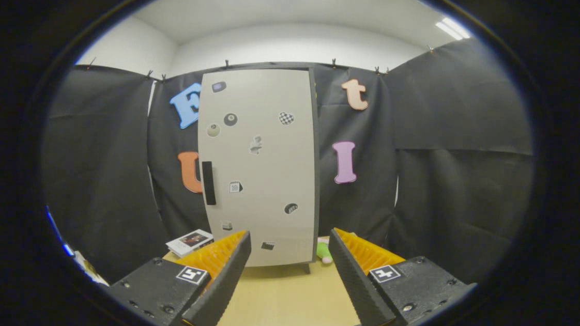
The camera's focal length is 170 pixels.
* **the black vertical handle near (209, 183) camera range:** 473 mm.
* **pixel (233, 192) camera distance:** 487 mm.
* **depth separation pixel (292, 109) to pixel (165, 111):** 436 mm.
* **farther object (pixel (198, 218) | pixel (242, 178)):** Pixel (198, 218).
* **further back: pixel (197, 101) or the shoe cabinet near (260, 159):** Pixel (197, 101).
* **estimated 3D distance, pixel (244, 93) to the black vertical handle near (209, 183):** 343 mm.
